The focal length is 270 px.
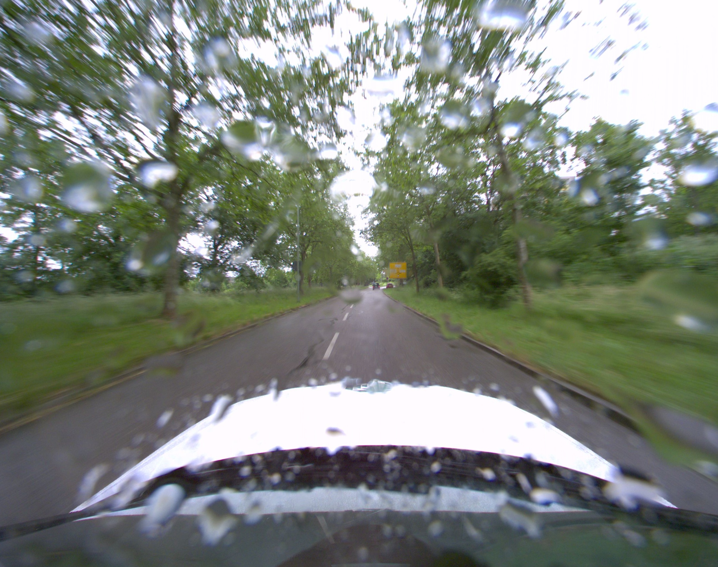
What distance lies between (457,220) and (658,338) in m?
14.9

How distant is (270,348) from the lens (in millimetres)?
6741

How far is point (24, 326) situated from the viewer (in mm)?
6160

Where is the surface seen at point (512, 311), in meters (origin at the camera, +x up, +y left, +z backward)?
(-0.99, -5.06, -9.16)

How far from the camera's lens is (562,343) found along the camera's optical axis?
546 centimetres

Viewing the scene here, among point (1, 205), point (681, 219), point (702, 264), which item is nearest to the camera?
point (1, 205)

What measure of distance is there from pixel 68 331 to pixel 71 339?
272 millimetres

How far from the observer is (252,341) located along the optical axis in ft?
25.2

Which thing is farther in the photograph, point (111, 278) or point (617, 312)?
point (111, 278)

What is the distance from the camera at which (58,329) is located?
7076 millimetres

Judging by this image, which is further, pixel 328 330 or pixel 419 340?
pixel 328 330

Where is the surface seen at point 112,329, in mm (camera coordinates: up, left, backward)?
(-1385, 7381, -7878)

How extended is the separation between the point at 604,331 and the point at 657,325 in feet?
2.82

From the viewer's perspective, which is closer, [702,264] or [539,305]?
[539,305]

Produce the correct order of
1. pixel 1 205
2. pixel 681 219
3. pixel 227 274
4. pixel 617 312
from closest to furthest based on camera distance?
pixel 617 312 < pixel 1 205 < pixel 227 274 < pixel 681 219

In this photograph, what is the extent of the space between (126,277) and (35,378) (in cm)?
2761

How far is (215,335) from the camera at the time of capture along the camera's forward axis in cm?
803

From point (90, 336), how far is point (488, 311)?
12842 millimetres

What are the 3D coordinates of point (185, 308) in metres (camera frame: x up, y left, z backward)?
(-1.17, 7.94, -11.95)

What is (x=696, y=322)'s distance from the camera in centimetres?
461

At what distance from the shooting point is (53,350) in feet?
18.4

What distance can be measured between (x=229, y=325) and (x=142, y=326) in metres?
2.48

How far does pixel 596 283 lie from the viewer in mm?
9419
